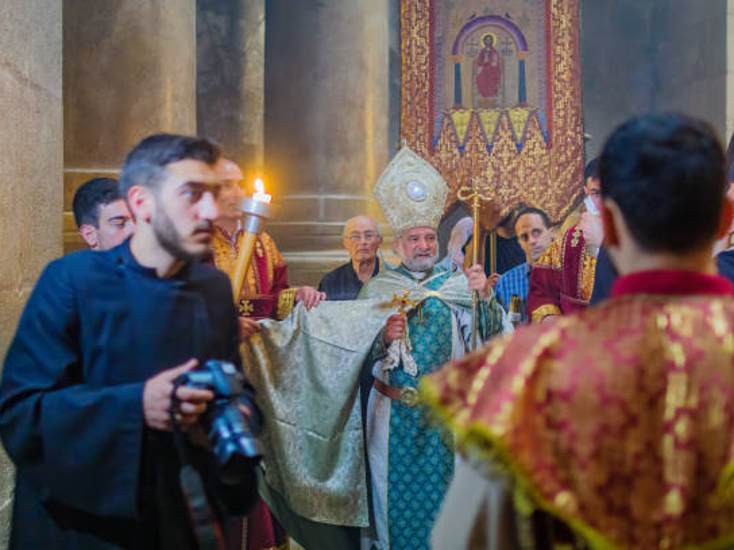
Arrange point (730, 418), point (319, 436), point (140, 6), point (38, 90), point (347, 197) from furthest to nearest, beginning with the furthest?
1. point (347, 197)
2. point (140, 6)
3. point (319, 436)
4. point (38, 90)
5. point (730, 418)

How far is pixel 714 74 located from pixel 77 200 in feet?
19.7

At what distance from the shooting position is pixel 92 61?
4946 mm

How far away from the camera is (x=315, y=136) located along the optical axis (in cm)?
728

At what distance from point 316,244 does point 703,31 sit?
4036 mm

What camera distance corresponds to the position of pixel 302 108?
7.29 metres

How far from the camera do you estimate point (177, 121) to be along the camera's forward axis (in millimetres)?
5199

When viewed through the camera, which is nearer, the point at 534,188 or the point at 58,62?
the point at 58,62

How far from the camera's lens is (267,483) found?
13.8 feet

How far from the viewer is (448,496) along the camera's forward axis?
1.45 metres

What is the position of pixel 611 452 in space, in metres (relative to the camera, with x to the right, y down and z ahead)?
(0.39, 0.29, 1.34)

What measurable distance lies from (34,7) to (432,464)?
282 cm

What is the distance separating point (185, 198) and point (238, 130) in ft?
21.3

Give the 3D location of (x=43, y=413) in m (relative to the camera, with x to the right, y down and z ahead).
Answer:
(-0.71, 0.30, 1.84)

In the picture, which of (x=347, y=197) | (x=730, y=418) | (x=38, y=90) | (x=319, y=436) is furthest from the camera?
(x=347, y=197)

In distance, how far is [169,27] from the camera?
16.8ft

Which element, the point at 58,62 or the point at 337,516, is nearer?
the point at 58,62

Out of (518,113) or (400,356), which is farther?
(518,113)

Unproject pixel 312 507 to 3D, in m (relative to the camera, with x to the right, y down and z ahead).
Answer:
(-0.27, 1.15, 4.16)

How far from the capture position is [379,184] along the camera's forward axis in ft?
16.1

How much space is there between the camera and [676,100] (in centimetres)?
804

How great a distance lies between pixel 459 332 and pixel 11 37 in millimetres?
2508

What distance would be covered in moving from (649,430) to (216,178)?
107 centimetres
